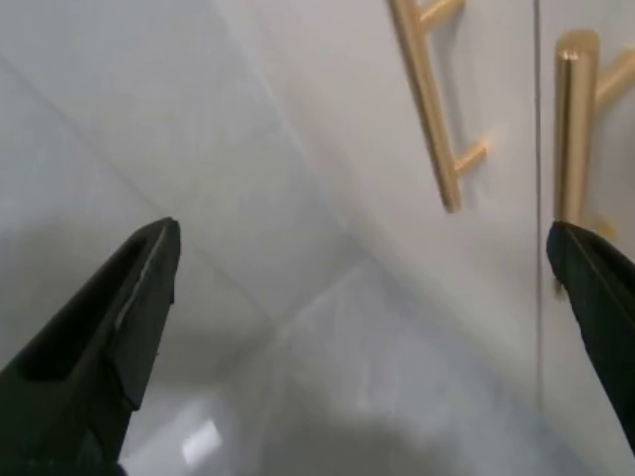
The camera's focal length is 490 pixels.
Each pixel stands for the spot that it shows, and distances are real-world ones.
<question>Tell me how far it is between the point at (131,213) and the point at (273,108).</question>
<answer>227 millimeters.</answer>
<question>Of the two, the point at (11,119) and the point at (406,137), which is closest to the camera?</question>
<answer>The point at (406,137).</answer>
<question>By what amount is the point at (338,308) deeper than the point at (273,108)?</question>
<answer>277 millimeters.</answer>
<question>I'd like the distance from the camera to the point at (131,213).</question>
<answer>632 millimeters.</answer>
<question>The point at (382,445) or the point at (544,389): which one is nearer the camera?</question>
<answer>The point at (544,389).</answer>
